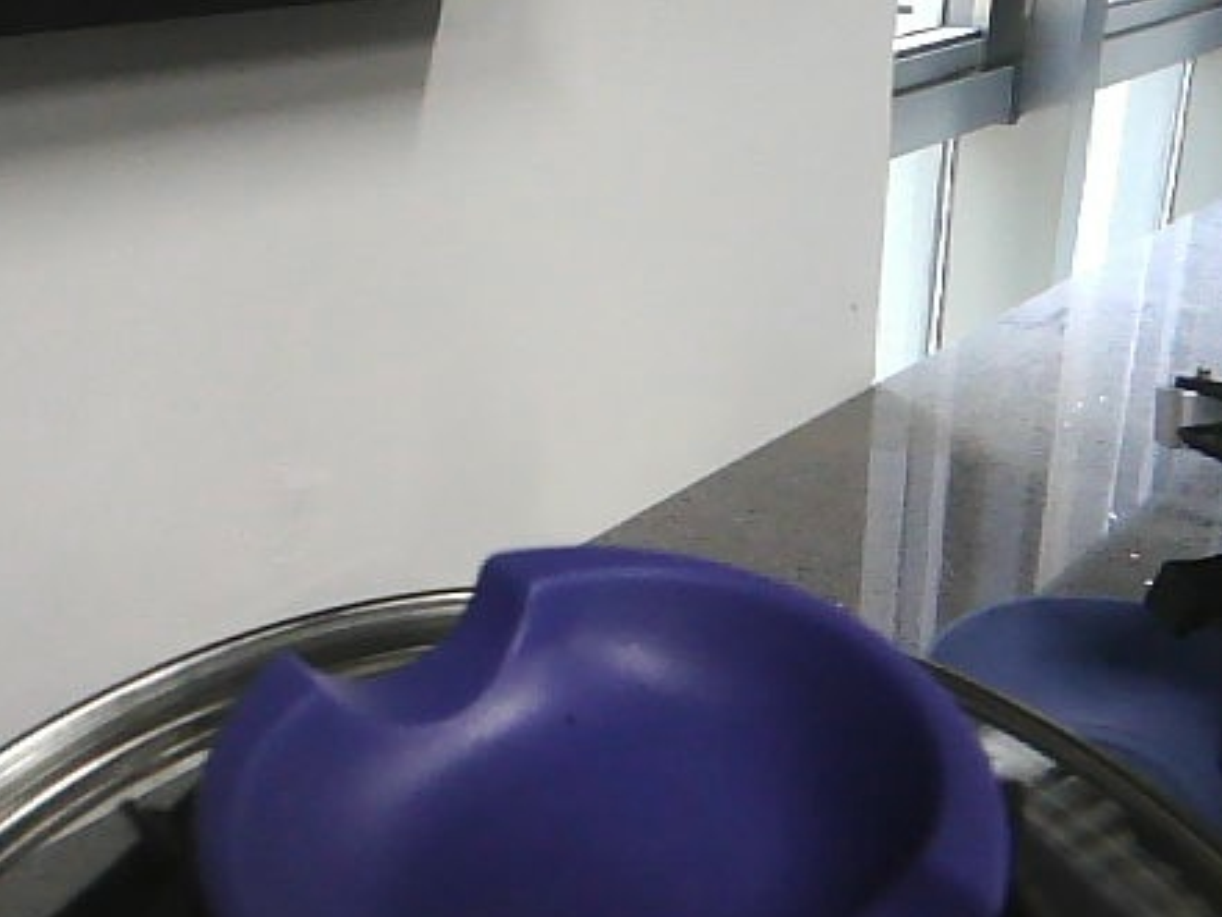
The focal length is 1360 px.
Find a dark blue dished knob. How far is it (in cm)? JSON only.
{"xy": [627, 868], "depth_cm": 9.4}
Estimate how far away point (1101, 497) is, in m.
0.777
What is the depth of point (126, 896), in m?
0.082
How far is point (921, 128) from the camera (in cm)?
151.7
